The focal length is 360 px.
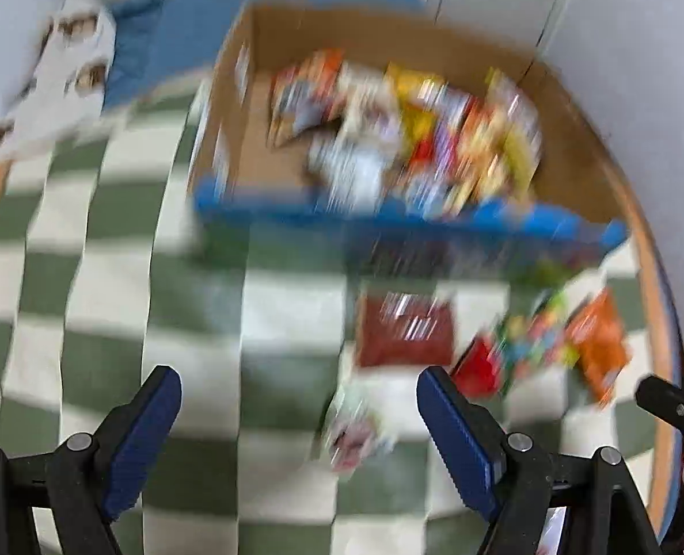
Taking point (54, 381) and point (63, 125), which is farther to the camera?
point (63, 125)

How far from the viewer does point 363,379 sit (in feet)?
0.91

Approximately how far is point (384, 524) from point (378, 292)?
0.669 feet

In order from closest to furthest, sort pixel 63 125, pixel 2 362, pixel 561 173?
1. pixel 2 362
2. pixel 561 173
3. pixel 63 125

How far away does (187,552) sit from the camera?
21.4 cm

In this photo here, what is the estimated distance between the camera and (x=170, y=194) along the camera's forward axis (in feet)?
0.95

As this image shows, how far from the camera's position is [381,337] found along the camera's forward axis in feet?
0.94

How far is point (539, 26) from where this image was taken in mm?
1538

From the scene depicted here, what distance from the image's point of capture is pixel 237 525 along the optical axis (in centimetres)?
23.2

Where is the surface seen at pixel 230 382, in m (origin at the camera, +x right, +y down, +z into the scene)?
(-0.086, 0.083, 0.259)

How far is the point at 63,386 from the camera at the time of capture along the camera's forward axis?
0.749 feet

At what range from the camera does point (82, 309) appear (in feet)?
0.82

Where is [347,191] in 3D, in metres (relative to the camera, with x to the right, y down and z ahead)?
(0.005, -0.068, 0.274)

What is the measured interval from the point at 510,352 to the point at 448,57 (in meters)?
0.31

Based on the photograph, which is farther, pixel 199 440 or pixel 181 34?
pixel 181 34

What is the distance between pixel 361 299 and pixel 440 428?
19.5 cm

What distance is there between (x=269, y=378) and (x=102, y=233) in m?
0.20

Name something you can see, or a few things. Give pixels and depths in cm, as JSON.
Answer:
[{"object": "cardboard box", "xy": [416, 54], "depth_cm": 32.2}, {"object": "checkered tabletop", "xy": [110, 284], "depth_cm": 26.0}]
